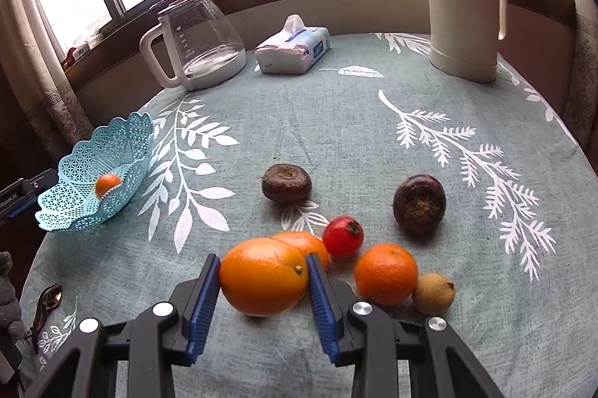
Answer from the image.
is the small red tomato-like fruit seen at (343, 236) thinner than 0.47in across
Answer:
no
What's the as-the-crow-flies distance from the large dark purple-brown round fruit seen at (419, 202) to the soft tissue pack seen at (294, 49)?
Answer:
~12.6in
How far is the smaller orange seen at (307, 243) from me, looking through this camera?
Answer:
~6.2in
